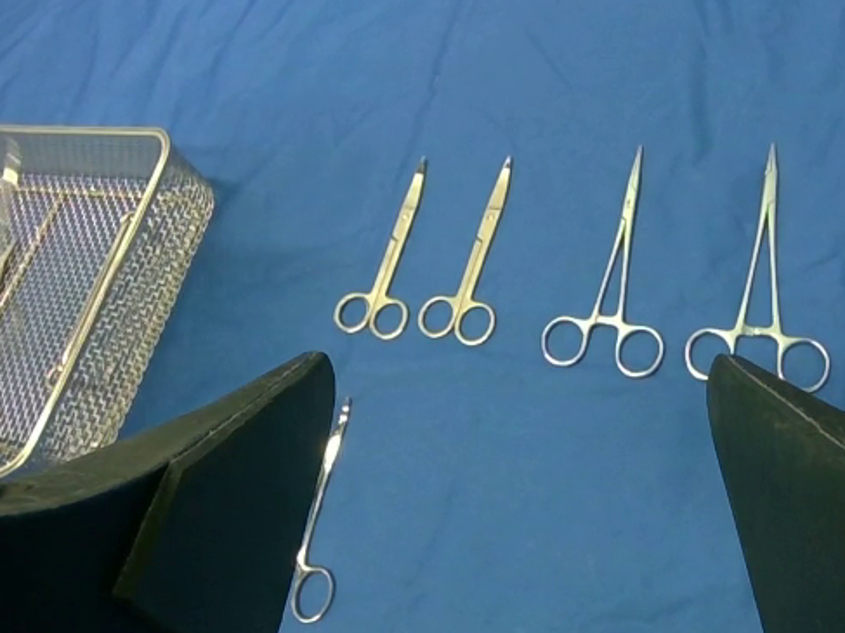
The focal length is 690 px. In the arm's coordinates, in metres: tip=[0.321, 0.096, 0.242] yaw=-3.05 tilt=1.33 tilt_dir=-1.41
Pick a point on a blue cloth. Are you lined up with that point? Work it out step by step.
Blue cloth: pixel (526, 533)
Going straight down, the gripper lands at: (637, 502)
Error right in the picture ≈ -0.061 m
Error up in the picture ≈ -0.015 m
Picture right, in the arm's axes = (cos(yaw), sin(yaw)) = (cos(-3.05), sin(-3.05)) = (-0.996, -0.091)
Picture up, in the arm's axes = (-sin(yaw), cos(yaw)) = (0.091, -0.996)
Move = error right × picture right + error up × picture up = -0.061 × (-0.996, -0.091) + (-0.015) × (0.091, -0.996) = (0.059, 0.020) m
Target = tip + move = (0.321, 0.096) + (0.059, 0.020) = (0.380, 0.116) m
Distance to move = √(0.059² + 0.020²) = 0.062 m
Lined up (within 0.02 m)? 0.062 ≥ 0.02, so no
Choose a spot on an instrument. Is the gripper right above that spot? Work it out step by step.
Instrument: pixel (622, 243)
Going straight down, the gripper lands at: (637, 502)
Error right in the picture ≈ 0.001 m
Error up in the picture ≈ 0.155 m
Picture right, in the arm's axes = (cos(yaw), sin(yaw)) = (cos(-3.05), sin(-3.05)) = (-0.996, -0.091)
Picture up, in the arm's axes = (-sin(yaw), cos(yaw)) = (0.091, -0.996)
Move = error right × picture right + error up × picture up = 0.001 × (-0.996, -0.091) + 0.155 × (0.091, -0.996) = (0.013, -0.154) m
Target = tip + move = (0.321, 0.096) + (0.013, -0.154) = (0.334, -0.058) m
Distance to move = √(0.013² + (-0.154)²) = 0.155 m
Lined up (within 0.02 m)? 0.155 ≥ 0.02, so no
